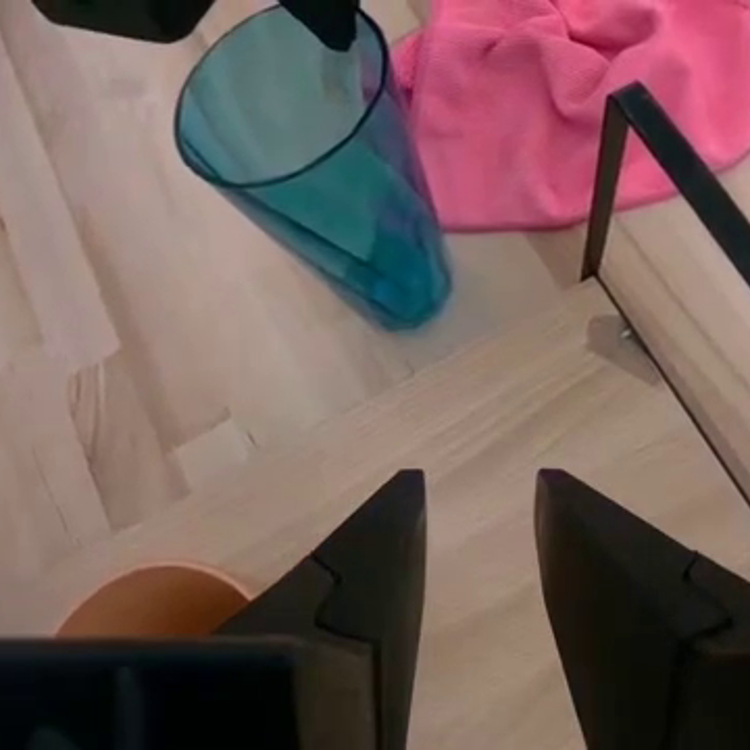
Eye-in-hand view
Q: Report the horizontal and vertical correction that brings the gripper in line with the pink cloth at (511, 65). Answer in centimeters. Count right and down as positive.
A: [+4.1, -9.2]
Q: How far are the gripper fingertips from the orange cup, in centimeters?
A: 16.7
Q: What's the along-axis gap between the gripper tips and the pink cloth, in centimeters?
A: 36.2
